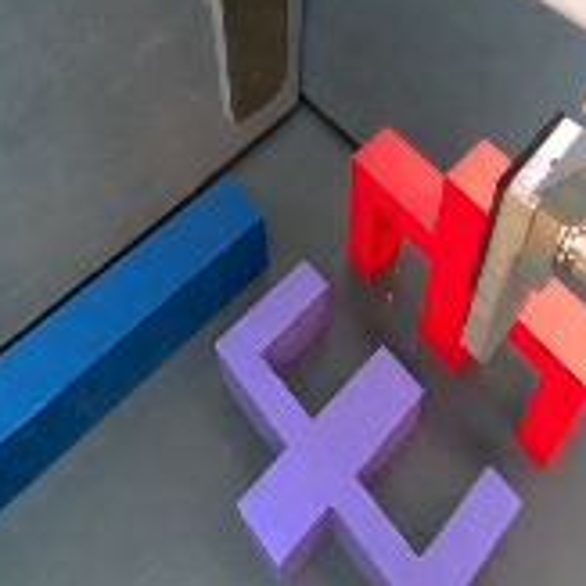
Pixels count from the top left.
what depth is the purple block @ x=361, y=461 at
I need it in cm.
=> 27.3 cm
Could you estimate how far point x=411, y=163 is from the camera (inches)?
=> 12.4 in
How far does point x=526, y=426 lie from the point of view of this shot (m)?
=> 0.292 m
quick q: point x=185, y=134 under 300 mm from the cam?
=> No
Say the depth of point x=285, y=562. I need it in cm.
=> 25.6 cm
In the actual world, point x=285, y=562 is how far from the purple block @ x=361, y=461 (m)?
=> 0.051 m
